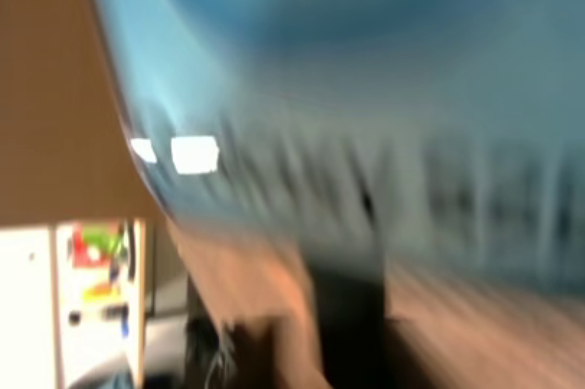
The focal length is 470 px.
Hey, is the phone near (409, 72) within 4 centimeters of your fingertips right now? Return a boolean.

False

